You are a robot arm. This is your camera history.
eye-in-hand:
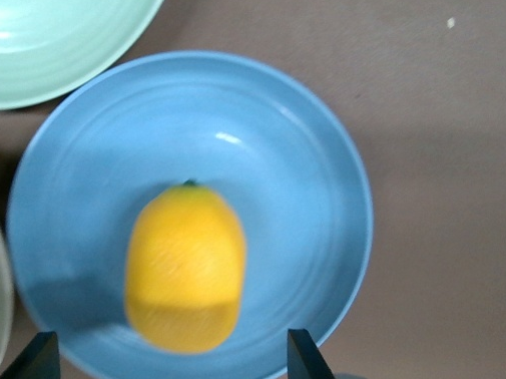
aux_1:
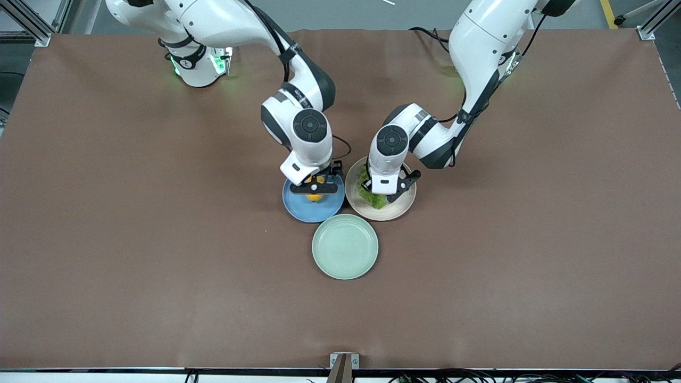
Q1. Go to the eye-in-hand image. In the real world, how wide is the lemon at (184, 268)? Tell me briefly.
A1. The lemon at (184, 268) is approximately 5.8 cm in width.

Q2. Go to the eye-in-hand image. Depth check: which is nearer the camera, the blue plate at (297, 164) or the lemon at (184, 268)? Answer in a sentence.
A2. Of the blue plate at (297, 164) and the lemon at (184, 268), the camera is closer to the lemon.

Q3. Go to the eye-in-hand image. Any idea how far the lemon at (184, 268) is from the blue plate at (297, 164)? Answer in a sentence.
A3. Taking depth into account, the lemon at (184, 268) and the blue plate at (297, 164) are 9.3 cm apart.

